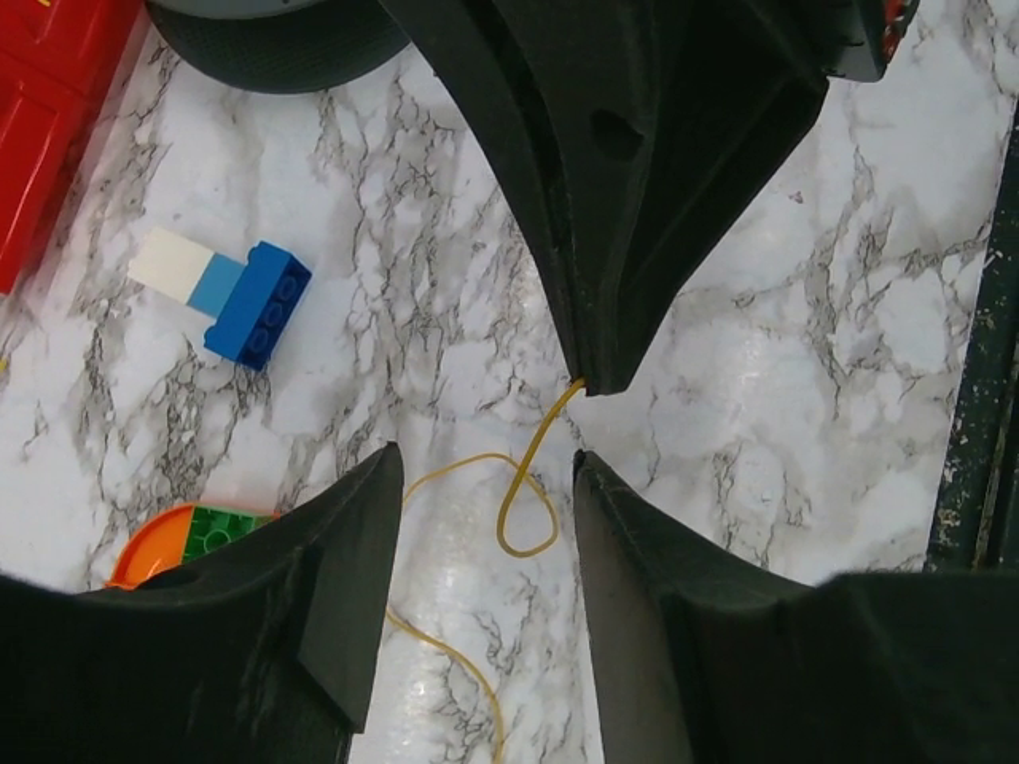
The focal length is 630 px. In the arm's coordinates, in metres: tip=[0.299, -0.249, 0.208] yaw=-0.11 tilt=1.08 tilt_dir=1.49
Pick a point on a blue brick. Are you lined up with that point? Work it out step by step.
Blue brick: pixel (274, 279)
Spot straight below the gripper: (522, 497)
Error right in the picture ≈ -0.126 m
Error up in the picture ≈ 0.112 m
Picture right, in the arm's axes = (cos(yaw), sin(yaw)) = (cos(-0.11), sin(-0.11)) = (0.994, -0.110)
Picture up, in the arm's axes = (-sin(yaw), cos(yaw)) = (0.110, 0.994)
Move = error right × picture right + error up × picture up = -0.126 × (0.994, -0.110) + 0.112 × (0.110, 0.994) = (-0.113, 0.125) m
Goal = tip + move = (0.299, -0.249) + (-0.113, 0.125) = (0.186, -0.124) m
Distance to move = √((-0.113)² + 0.125²) = 0.169 m
Lined up (within 0.02 m)? 0.169 ≥ 0.02, so no
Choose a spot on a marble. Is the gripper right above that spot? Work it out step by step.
Marble: pixel (784, 414)
Spot straight below the gripper: (522, 497)
Error right in the picture ≈ 0.142 m
Error up in the picture ≈ 0.043 m
Picture right, in the arm's axes = (cos(yaw), sin(yaw)) = (cos(-0.11), sin(-0.11)) = (0.994, -0.110)
Picture up, in the arm's axes = (-sin(yaw), cos(yaw)) = (0.110, 0.994)
Move = error right × picture right + error up × picture up = 0.142 × (0.994, -0.110) + 0.043 × (0.110, 0.994) = (0.146, 0.027) m
Goal = tip + move = (0.299, -0.249) + (0.146, 0.027) = (0.445, -0.222) m
Distance to move = √(0.146² + 0.027²) = 0.148 m
Lined up (within 0.02 m)? 0.148 ≥ 0.02, so no
